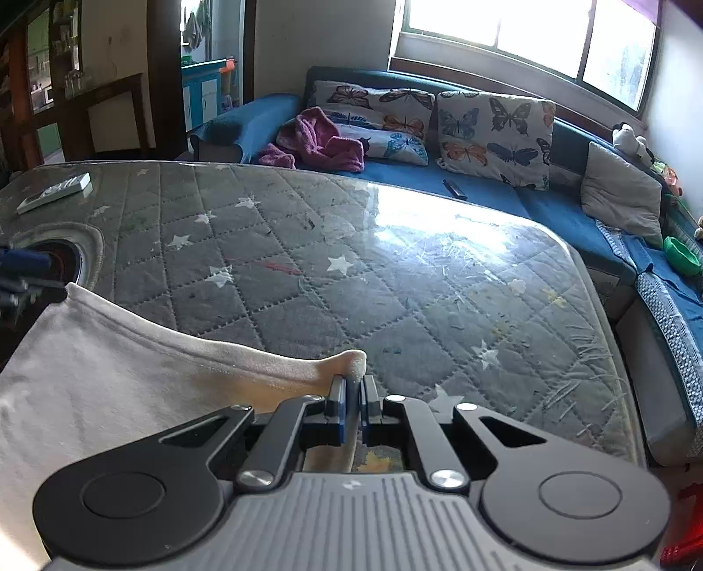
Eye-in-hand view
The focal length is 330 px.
(1) Could you estimate how far the spot at (x=521, y=133) is from the camera, in cm? No need to be exact.
Solution: 128 centimetres, roughly.
(2) Is the spot at (x=161, y=236) less than 59 centimetres from the camera? Return a boolean.
Solution: true
(3) The spot at (x=520, y=252) is how far from the spot at (x=385, y=424), in cm? No need to be exact.
Solution: ~30 centimetres
(4) From where the camera stands, is the spot at (x=520, y=252) or the spot at (x=385, y=424) closer?
Solution: The spot at (x=385, y=424).
(5) Check whether the distance from the camera to the spot at (x=550, y=137) is below 200 centimetres. Return a boolean.
Solution: true
